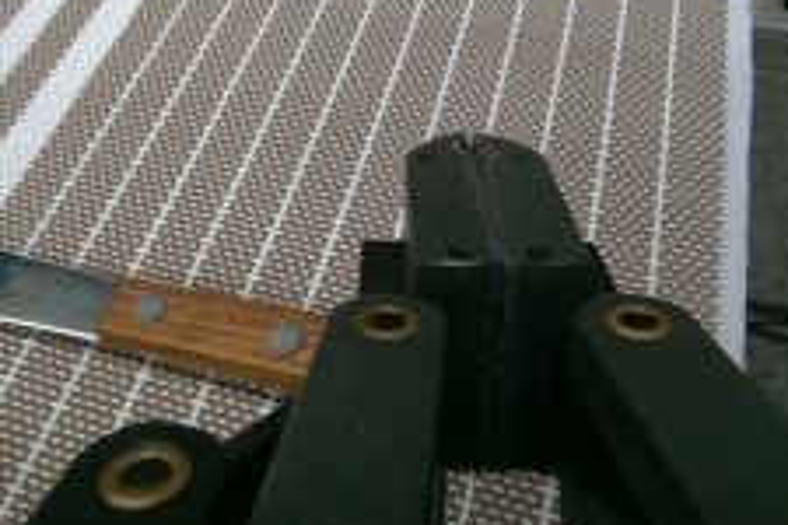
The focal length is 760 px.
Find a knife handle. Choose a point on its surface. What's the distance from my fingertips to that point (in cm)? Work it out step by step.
Where the fingertips would meet: pixel (465, 197), depth ≈ 11.2 cm
Knife handle: pixel (208, 330), depth ≈ 13.8 cm
Forward = object depth - fingertip depth = 13.8 - 11.2 = 2.6 cm
Right of the fingertips ≈ -4.4 cm
Down from the fingertips ≈ 2.6 cm
Distance = √(forward² + right² + down²) = √(2.6² + (-4.4)² + 2.6²) = 5.7 cm
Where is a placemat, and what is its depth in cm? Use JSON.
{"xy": [89, 82], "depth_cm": 18.9}
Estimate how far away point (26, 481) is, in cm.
13.2
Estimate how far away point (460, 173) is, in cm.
9.3
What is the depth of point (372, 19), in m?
0.196
